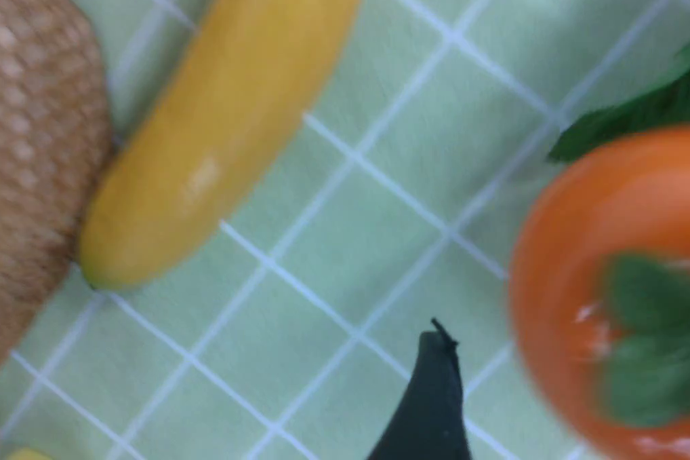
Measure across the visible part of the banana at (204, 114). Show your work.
True size ≈ 3.4 cm
Edges: (163, 90), (275, 155)
Size in the image = √((275 − 163)² + (155 − 90)²) = 129 px
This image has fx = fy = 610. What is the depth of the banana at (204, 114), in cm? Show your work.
Distance = focal length × true size ÷ size in the image = 610 × 3.4 ÷ 129 = 16.1 cm
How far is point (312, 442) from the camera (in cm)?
20.5
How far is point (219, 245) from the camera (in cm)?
20.1
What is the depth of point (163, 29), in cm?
19.4
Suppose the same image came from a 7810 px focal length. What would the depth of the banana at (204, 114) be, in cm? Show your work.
Distance = focal length × true size ÷ size in the image = 7810 × 3.4 ÷ 129 = 205.8 cm
